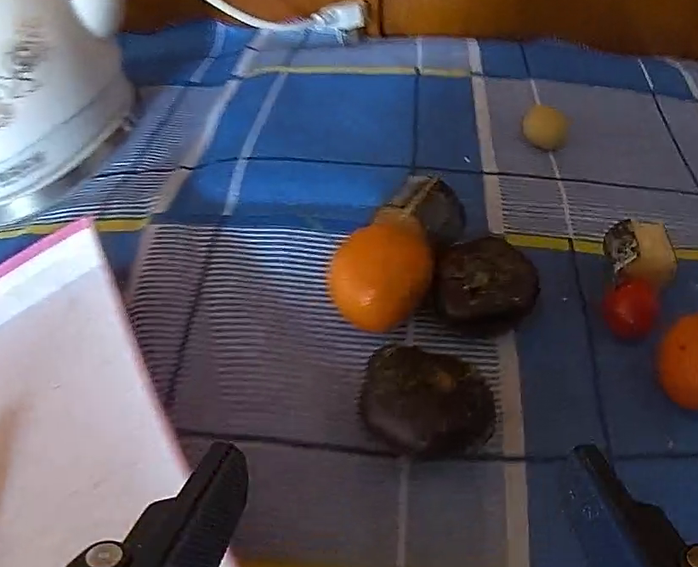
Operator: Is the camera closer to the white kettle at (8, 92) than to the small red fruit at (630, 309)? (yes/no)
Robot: No
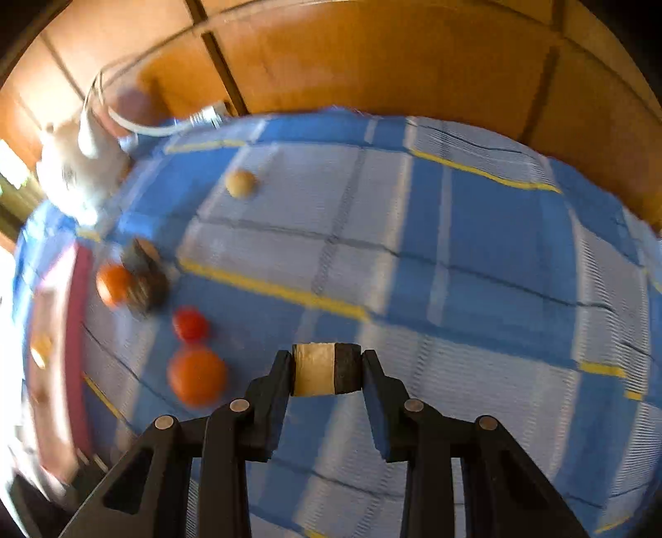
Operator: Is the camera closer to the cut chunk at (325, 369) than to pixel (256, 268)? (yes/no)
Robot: Yes
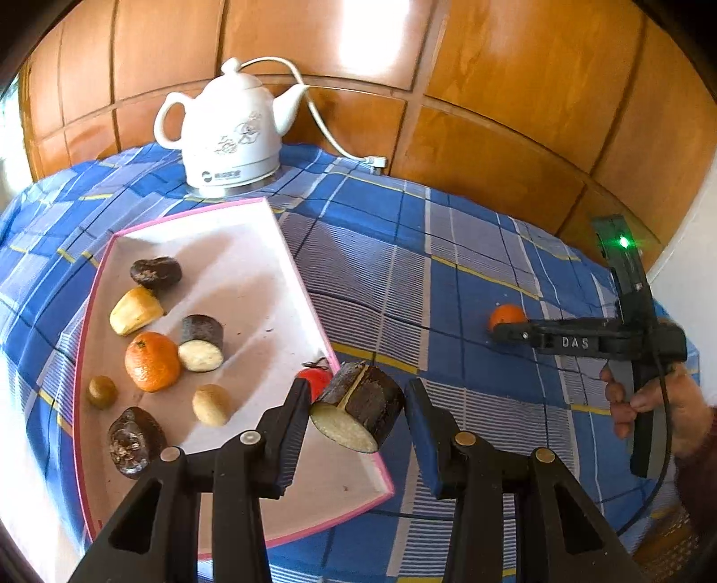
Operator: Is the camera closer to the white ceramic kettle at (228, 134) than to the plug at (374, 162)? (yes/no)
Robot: Yes
